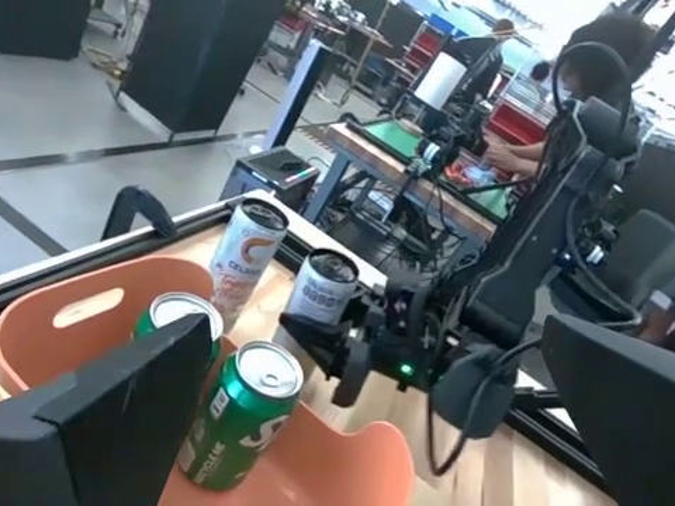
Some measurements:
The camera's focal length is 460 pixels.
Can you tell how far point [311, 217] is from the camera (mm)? approximately 1867 millimeters
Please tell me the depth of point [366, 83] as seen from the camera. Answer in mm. approximately 4836 millimeters
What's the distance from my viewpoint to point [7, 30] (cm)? approximately 280.7 centimeters
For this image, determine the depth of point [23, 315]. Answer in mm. approximately 292 millimeters
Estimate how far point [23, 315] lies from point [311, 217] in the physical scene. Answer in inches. approximately 62.5 inches
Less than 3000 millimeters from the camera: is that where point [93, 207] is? yes
